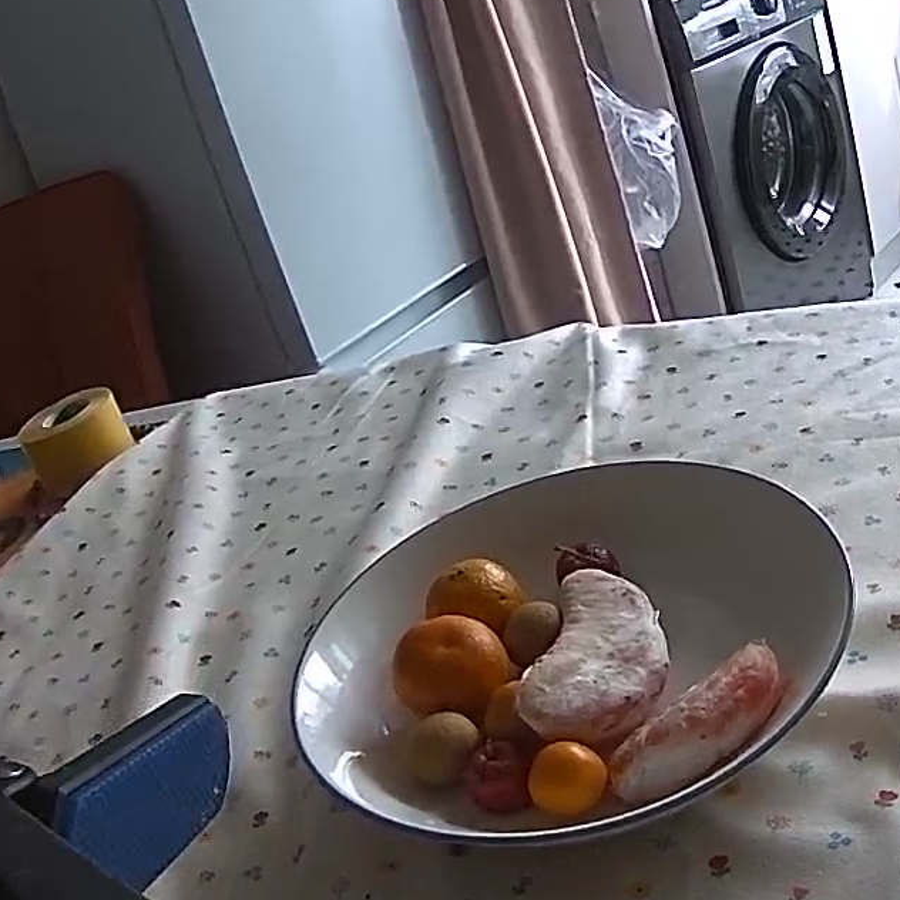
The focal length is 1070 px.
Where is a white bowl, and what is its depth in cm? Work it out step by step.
Location: (734, 563)
Opposite edges: (312, 766), (841, 544)
Size in the image = sqrt((841 - 312)**2 + (766 - 544)**2) = 574 px
True size ~ 20.4 cm
Depth = focal length * true size / size in the image = 1070 * 20.4 / 574 = 38.0 cm
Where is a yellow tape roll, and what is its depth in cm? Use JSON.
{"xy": [70, 440], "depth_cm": 70.7}
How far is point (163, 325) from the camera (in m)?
1.373
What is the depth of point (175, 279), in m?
1.320
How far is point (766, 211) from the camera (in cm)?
198.5
